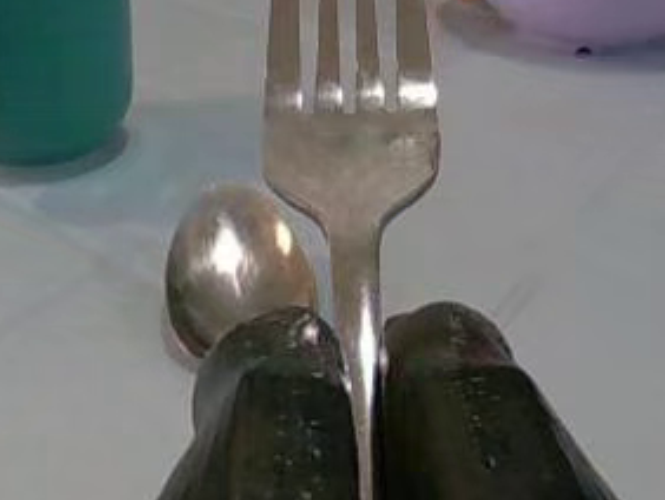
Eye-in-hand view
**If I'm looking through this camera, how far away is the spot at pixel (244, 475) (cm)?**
6.4 cm.

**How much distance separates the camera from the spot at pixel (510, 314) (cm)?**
27.3 cm.

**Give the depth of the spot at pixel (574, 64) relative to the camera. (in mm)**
471 mm.

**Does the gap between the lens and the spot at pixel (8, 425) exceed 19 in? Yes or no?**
No.

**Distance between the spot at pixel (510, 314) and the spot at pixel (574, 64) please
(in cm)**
23.4 cm.

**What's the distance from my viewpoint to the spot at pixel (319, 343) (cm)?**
8.9 cm.

